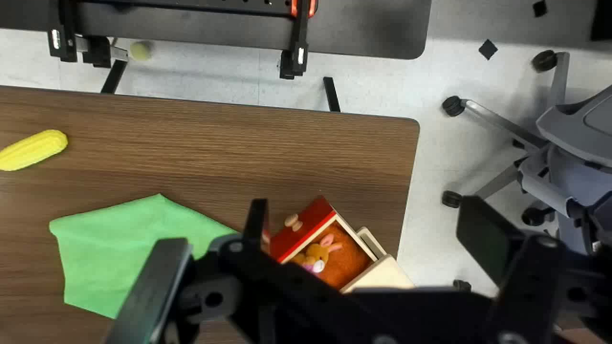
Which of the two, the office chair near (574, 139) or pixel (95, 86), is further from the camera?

pixel (95, 86)

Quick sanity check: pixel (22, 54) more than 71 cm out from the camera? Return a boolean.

true

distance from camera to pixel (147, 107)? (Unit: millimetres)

485 mm

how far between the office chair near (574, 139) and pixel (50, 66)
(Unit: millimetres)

1440 mm

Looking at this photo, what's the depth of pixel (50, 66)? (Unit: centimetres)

106.0 cm

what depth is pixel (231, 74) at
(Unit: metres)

1.120 m

